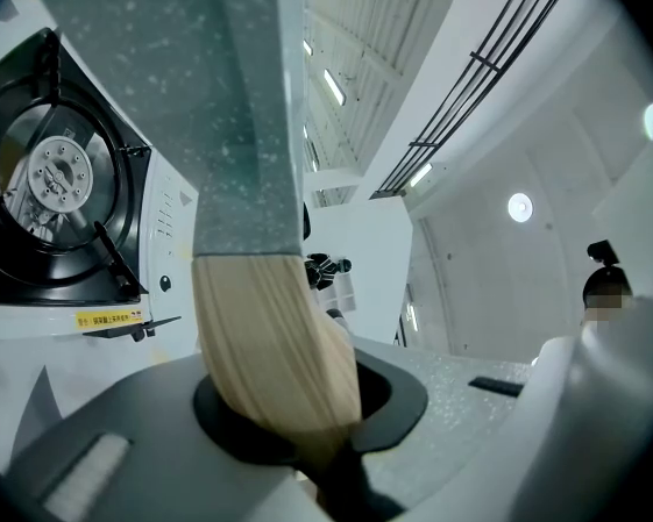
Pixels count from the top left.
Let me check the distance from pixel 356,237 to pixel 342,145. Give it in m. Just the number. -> 1.914
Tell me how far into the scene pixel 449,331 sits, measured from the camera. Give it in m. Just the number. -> 5.154
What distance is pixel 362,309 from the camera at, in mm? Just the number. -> 3170
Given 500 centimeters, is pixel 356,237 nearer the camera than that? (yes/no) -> yes
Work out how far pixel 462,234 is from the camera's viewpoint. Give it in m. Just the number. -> 4.248
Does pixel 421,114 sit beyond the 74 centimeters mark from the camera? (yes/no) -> yes
